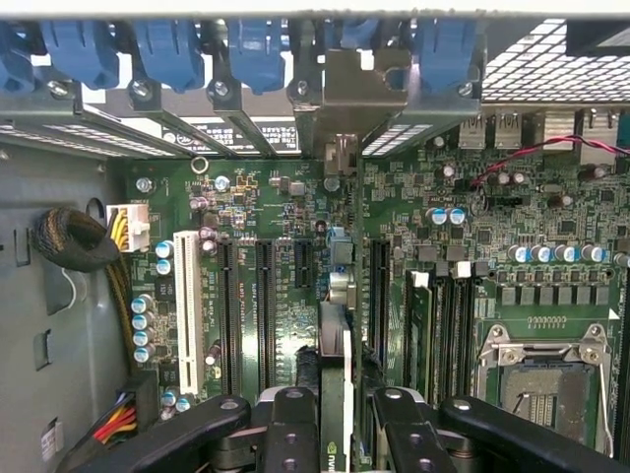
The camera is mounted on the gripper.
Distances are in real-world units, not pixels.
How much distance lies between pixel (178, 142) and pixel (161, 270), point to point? approx. 7.5 cm
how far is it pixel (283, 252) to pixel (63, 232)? approx. 10.2 cm
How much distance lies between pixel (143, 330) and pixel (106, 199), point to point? approx. 7.2 cm
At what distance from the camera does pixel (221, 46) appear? approx. 9.2 cm
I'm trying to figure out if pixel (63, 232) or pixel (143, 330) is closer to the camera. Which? pixel (63, 232)
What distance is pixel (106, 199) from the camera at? approx. 19.8 cm
